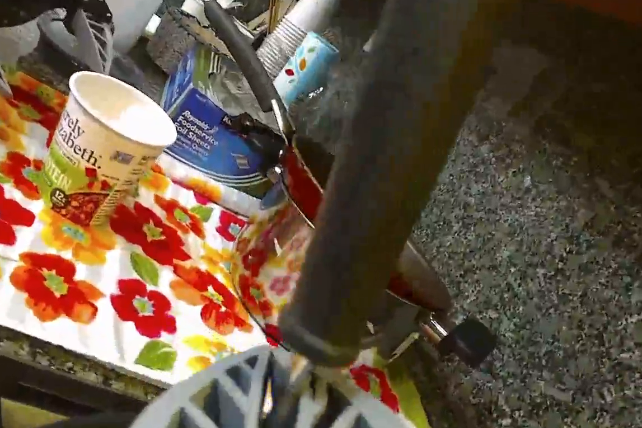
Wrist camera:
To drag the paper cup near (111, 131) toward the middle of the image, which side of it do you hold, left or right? Right
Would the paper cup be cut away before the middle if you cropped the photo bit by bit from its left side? Yes
